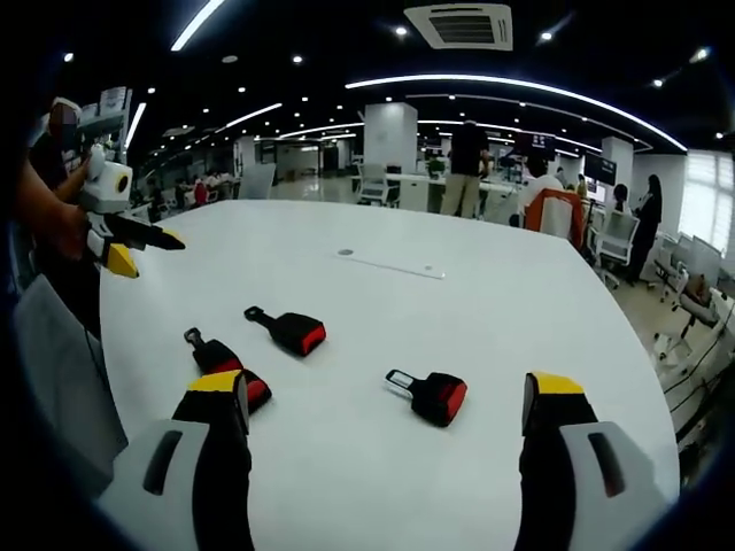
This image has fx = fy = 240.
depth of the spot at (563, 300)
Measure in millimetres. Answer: 418 mm
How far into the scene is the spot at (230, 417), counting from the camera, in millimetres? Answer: 64 mm
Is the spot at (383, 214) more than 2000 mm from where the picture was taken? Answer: No
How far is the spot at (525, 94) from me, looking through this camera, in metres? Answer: 3.123 m
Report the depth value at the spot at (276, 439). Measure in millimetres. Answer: 182 mm
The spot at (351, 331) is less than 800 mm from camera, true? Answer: Yes
